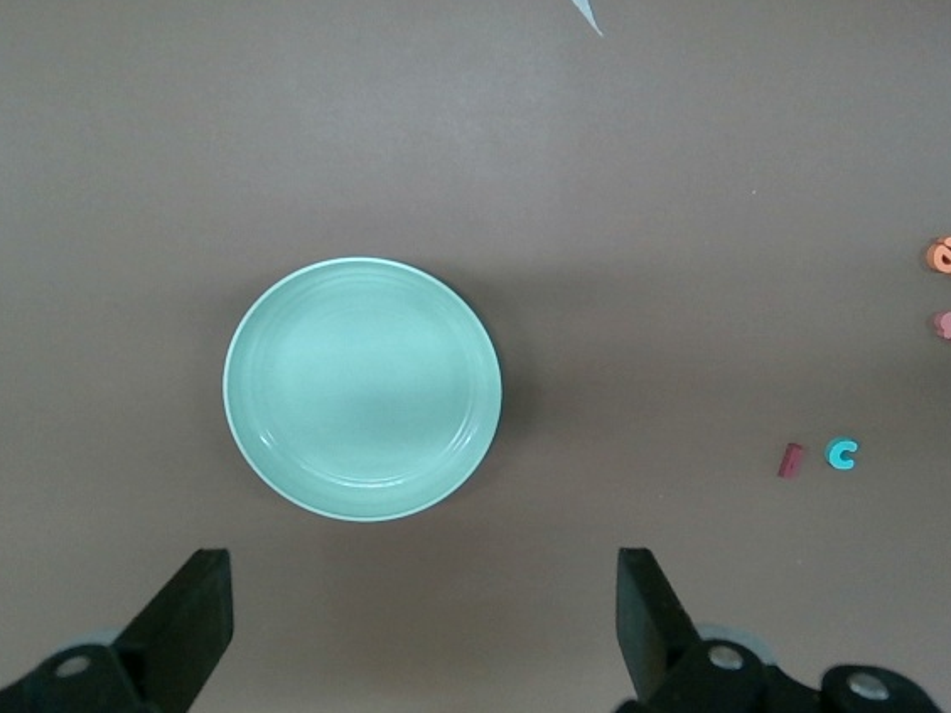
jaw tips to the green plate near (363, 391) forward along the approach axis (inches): 12.7
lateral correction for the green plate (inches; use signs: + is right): -2.7
